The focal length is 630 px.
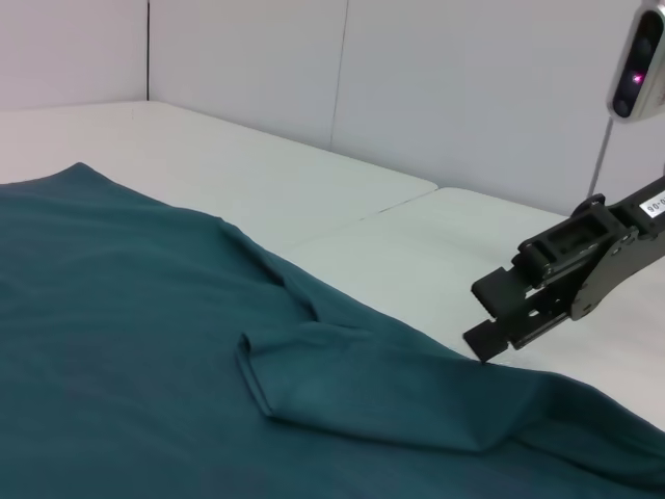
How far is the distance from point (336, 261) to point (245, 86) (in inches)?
22.33

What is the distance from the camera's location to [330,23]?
93.6cm

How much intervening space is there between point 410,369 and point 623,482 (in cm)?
13.5

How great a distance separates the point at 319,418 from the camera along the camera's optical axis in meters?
0.36

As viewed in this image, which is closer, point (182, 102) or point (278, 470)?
point (278, 470)

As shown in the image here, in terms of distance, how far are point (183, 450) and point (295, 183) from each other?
20.24 inches

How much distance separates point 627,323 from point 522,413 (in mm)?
220

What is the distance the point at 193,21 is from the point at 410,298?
748 mm

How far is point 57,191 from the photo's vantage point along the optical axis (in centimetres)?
64.2

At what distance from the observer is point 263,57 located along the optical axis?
1.02 meters

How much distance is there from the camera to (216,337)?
428mm

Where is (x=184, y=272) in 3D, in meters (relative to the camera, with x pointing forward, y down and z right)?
(0.515, 0.016, -0.114)

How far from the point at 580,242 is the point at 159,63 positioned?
3.118 feet

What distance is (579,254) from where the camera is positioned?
1.170 feet

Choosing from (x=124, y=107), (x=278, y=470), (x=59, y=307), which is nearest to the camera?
(x=278, y=470)

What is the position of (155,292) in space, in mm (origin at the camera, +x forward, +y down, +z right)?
(478, 29, -128)

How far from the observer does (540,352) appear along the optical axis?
1.552 ft

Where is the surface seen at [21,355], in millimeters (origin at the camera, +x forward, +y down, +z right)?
(386, 61, -183)

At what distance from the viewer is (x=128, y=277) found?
0.50 metres

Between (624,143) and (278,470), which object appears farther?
(624,143)

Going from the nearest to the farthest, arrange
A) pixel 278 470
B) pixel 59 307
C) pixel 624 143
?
pixel 278 470 < pixel 59 307 < pixel 624 143

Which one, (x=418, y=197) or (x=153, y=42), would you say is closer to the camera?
(x=418, y=197)

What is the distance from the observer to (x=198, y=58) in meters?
1.09
